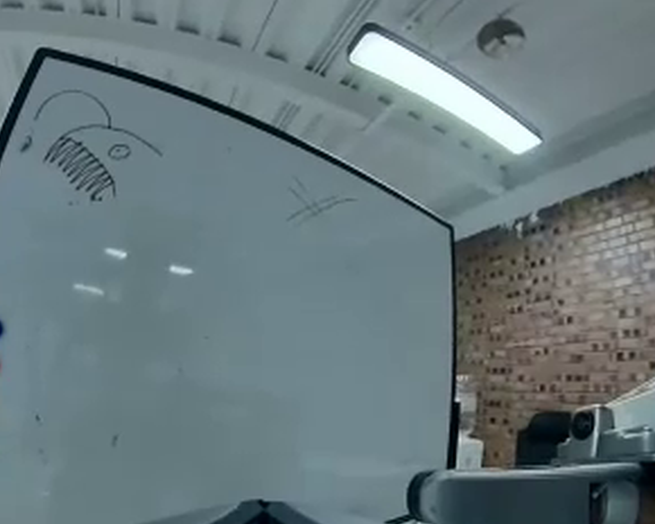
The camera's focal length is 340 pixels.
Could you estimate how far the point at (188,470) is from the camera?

45.1 centimeters

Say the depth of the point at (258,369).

58.5 centimeters

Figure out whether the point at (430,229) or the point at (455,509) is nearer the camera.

the point at (455,509)

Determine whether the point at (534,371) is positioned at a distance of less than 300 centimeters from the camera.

yes

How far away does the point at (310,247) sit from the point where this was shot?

73.8 centimeters

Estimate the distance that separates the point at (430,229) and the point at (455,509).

101.5 centimeters

